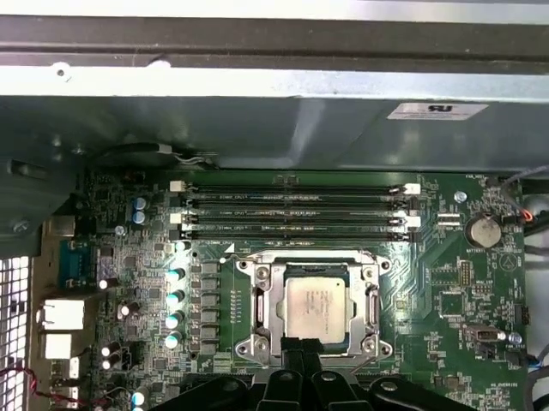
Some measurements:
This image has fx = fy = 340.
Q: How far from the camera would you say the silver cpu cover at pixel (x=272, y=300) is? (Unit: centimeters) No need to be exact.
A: 22 cm
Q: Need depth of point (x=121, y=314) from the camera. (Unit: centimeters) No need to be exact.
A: 22 cm
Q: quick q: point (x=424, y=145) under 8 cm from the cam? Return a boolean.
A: False
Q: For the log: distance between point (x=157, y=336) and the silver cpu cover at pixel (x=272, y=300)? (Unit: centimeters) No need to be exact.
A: 8 cm
